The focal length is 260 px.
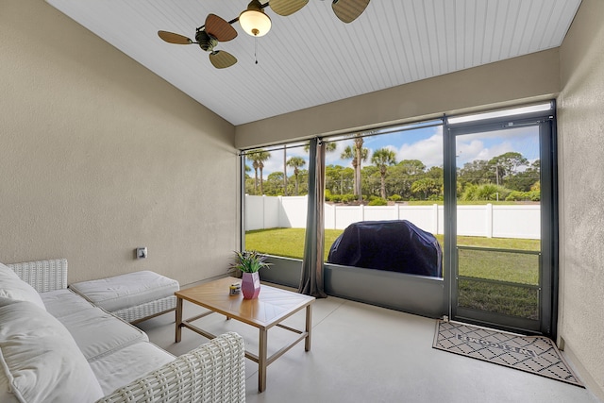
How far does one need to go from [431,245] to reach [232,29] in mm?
3265

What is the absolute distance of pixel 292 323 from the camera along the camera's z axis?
310cm

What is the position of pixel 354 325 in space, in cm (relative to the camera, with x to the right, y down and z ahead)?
(61, 144, 307)

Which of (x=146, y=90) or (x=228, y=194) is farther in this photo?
(x=228, y=194)

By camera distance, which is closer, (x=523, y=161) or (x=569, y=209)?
(x=569, y=209)

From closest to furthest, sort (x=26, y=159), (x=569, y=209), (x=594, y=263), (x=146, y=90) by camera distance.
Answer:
(x=594, y=263) → (x=569, y=209) → (x=26, y=159) → (x=146, y=90)

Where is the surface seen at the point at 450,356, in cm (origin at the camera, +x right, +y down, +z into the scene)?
(137, 143, 243)

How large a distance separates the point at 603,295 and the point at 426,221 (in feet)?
5.98

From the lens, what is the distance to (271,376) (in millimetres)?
2170

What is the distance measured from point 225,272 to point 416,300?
319 cm

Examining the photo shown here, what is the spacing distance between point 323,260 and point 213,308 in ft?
6.67

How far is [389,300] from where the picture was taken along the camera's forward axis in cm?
353

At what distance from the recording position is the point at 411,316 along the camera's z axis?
10.8ft

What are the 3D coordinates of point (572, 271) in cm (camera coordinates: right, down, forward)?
(237, 61, 231)

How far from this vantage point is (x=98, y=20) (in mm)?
3055

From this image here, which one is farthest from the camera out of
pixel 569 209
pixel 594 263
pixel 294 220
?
pixel 294 220

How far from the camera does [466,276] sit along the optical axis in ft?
10.2

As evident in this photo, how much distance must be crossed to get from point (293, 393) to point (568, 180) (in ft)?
9.80

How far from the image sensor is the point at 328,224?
4.23m

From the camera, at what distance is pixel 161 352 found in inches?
71.7

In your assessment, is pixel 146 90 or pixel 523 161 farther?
pixel 146 90

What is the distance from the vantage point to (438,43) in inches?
105

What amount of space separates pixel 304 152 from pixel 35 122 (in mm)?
3323
